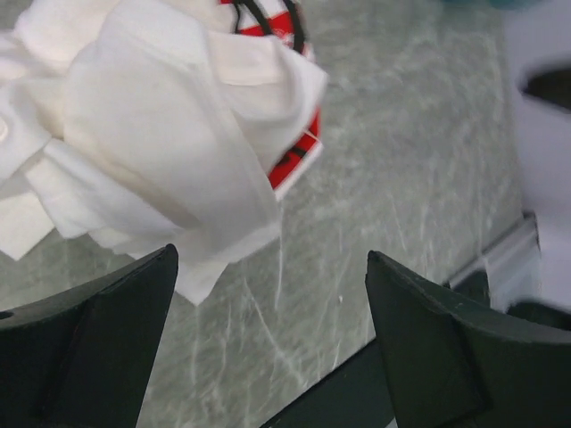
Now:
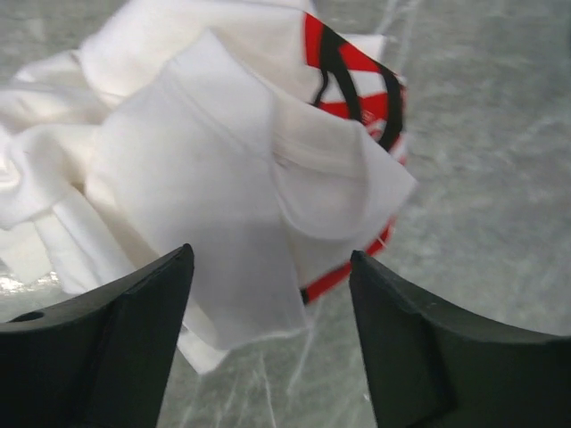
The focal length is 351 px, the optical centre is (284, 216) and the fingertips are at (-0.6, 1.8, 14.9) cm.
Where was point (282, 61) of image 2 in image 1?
[201, 5]
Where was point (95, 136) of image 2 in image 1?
[61, 86]
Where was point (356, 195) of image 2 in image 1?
[285, 91]
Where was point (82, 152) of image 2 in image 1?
[53, 101]
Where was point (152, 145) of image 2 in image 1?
[113, 84]
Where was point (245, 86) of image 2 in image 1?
[180, 22]
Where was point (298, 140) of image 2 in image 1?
[230, 65]
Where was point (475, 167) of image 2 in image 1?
[373, 87]
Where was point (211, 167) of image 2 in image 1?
[169, 91]
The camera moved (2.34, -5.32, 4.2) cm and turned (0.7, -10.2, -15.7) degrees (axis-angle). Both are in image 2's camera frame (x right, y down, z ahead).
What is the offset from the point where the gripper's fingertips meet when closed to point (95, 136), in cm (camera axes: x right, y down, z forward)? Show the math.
Same point in image 1: (61, 86)
Lens distortion: small
With the camera's turn undone = (61, 86) rotated by (-0.7, 10.2, 15.7) degrees = (178, 58)
Disparity in x = 178 − 95 = 83 px
Pixels from centre = 178 − 284 = -106 px
Depth = (focal length × move right − pixels from centre × move ahead) ÷ disparity = (351 × 2.34 − (-106) × 4.2) ÷ 83 = (821.34 − (-445.2)) ÷ 83 = 1266.54 ÷ 83 = 15.3 cm
Right of the camera ≈ -8.4 cm
Down from the camera ≈ -3.5 cm
Offset = (right, down, depth) − fingertips = (-8.4, -3.5, 15.3) − (-0.6, 1.8, 14.9) = (-7.8, -5.3, 0.4) cm
Is that point where the fingertips would close? no
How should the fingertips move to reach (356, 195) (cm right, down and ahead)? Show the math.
Same point in image 1: (285, 91)
Lens distortion: small
With the camera's turn undone = (285, 91) rotated by (-0.7, 10.2, 15.7) degrees = (382, 106)
Disparity in y = 106 − 195 = -89 px
Pixels from centre = 106 − 216 = -110 px
Depth = (focal length × move down − pixels from centre × move ahead) ÷ disparity = (351 × (-5.32) − (-110) × 4.2) ÷ (-89) = (-1867.32 − (-462)) ÷ (-89) = -1405.32 ÷ (-89) = 15.8 cm
Right of the camera = (x − centre x) × depth ÷ focal length = (356 − 284) × 15.8 ÷ 351 = 3.2 cm
Down from the camera = (y − centre y) × depth ÷ focal length = (195 − 216) × 15.8 ÷ 351 = -0.9 cm
Offset = (right, down, depth) − fingertips = (3.2, -0.9, 15.8) − (-0.6, 1.8, 14.9) = (3.8, -2.7, 0.9) cm
Is that point where the fingertips would close? no
